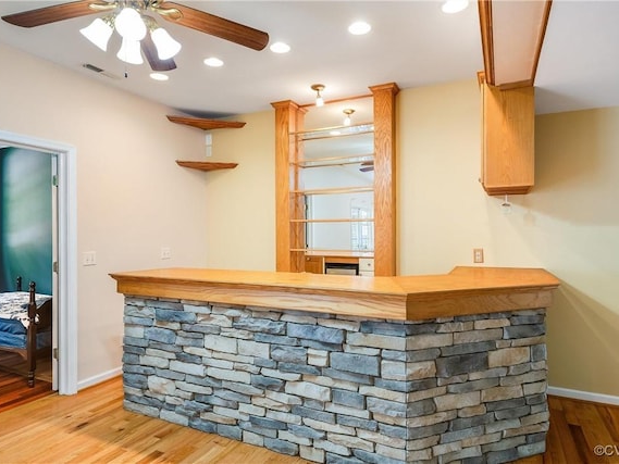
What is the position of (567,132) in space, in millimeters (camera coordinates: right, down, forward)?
(2024, -786, 2998)

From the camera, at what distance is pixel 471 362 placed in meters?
2.01

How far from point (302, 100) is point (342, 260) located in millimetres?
1971

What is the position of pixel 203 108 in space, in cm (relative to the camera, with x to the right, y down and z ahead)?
(-111, -130, 406)

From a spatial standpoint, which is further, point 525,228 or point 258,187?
point 258,187

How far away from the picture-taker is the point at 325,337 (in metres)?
2.07

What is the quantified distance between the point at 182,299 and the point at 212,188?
2141mm

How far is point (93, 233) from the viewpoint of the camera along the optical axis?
3.30 meters

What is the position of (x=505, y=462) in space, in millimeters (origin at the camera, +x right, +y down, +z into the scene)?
(1083, 1275, 2115)

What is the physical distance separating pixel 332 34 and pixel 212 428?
2658 millimetres

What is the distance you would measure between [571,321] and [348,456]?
2135mm

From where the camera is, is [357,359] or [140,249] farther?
[140,249]

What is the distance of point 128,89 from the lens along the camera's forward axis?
3551 mm

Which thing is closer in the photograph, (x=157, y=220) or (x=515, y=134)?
(x=515, y=134)

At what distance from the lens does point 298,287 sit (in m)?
2.04

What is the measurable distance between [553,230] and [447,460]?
1974 millimetres

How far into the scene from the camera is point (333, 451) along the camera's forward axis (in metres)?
2.10

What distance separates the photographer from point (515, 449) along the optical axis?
84.0 inches

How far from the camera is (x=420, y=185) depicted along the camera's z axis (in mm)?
3400

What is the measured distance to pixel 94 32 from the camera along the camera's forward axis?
6.37 ft

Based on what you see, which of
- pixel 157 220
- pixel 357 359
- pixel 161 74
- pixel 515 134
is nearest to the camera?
pixel 357 359

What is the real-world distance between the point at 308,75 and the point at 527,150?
1.76 meters

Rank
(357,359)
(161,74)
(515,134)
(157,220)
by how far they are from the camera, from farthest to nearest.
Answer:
(157,220), (161,74), (515,134), (357,359)
